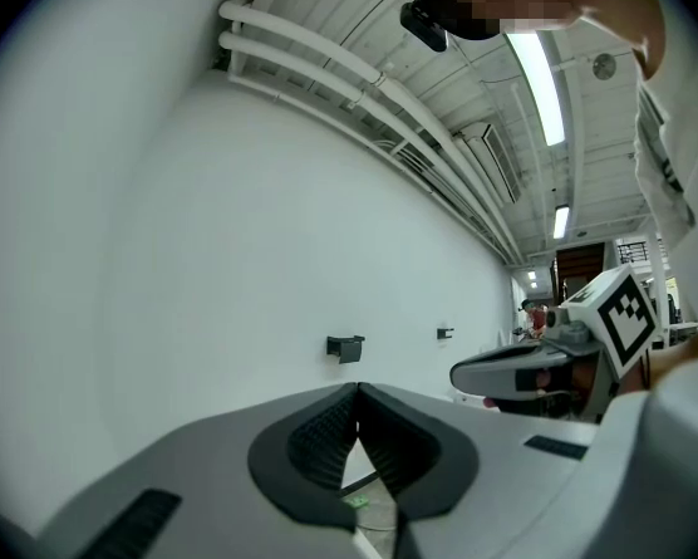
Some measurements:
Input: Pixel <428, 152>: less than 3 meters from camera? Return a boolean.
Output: true
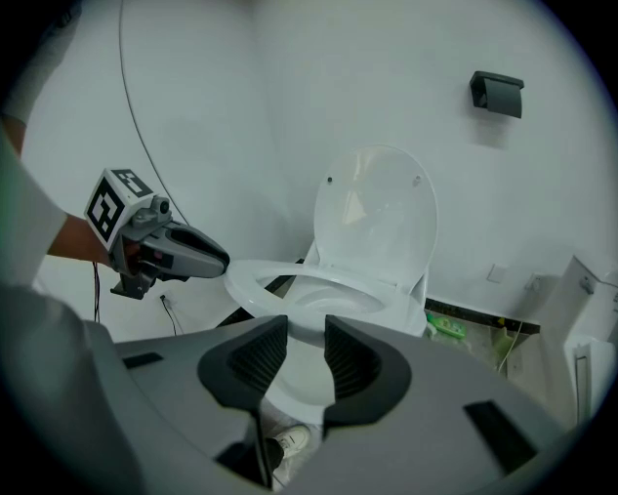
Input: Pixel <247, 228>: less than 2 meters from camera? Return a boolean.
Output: true
